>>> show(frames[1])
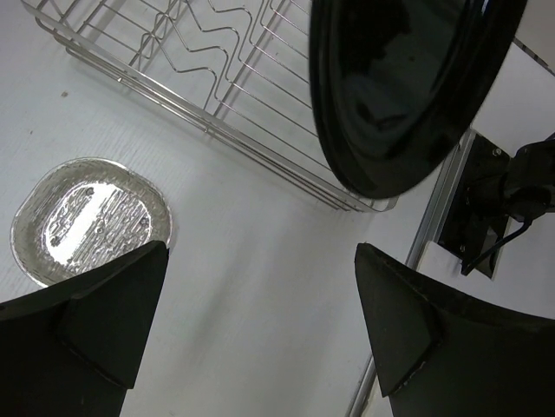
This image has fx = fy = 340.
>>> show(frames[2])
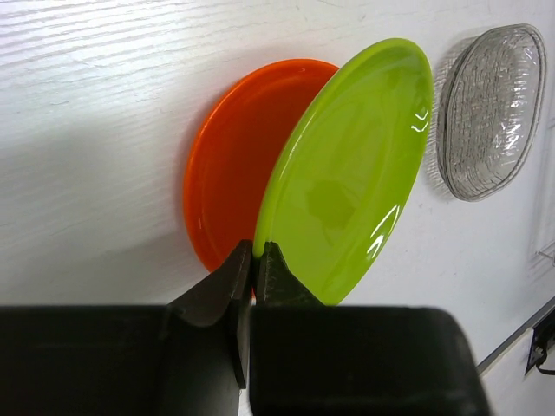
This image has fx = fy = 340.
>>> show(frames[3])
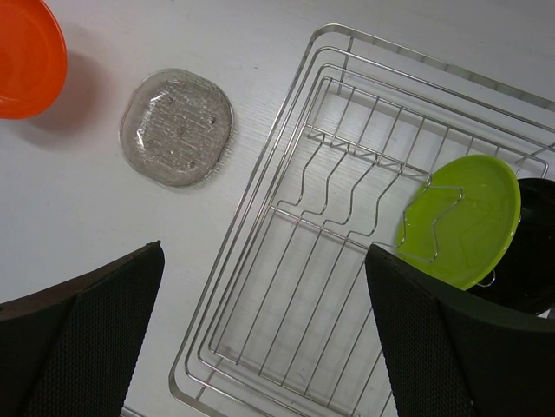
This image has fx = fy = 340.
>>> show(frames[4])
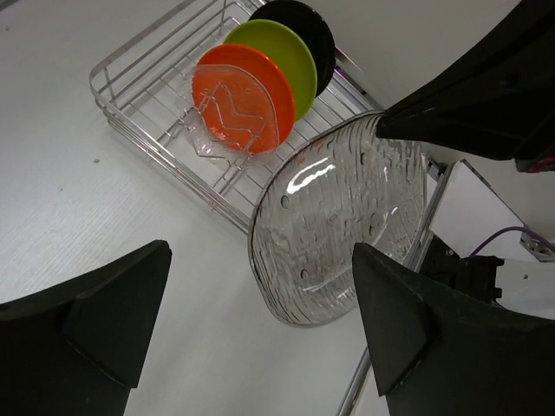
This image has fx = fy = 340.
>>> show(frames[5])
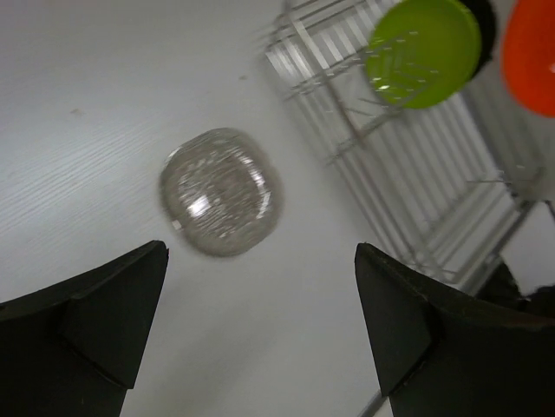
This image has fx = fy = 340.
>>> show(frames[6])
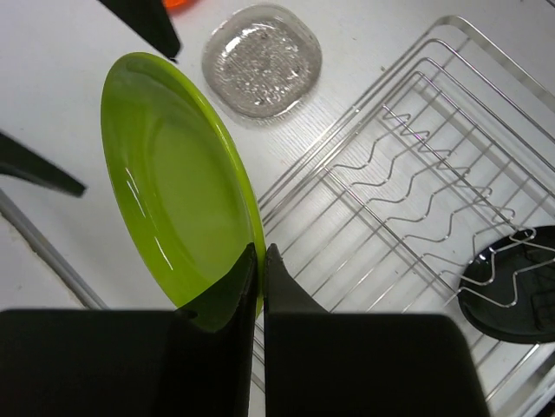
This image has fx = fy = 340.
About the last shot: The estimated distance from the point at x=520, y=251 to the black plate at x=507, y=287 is 5.2 cm.
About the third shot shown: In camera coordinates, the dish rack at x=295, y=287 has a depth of 43.3 cm.
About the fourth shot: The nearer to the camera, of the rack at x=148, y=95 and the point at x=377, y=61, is the rack at x=148, y=95.
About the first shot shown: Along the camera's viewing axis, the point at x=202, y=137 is 41.9 cm out.
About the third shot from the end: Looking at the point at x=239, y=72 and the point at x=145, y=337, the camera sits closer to the point at x=145, y=337.
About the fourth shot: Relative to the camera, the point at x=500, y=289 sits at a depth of 46.5 cm.
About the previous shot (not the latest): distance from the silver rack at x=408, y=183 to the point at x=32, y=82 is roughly 52.1 cm
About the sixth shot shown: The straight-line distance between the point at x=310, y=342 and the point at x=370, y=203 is 42.2 cm.
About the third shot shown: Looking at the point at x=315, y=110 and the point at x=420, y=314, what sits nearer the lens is the point at x=420, y=314.
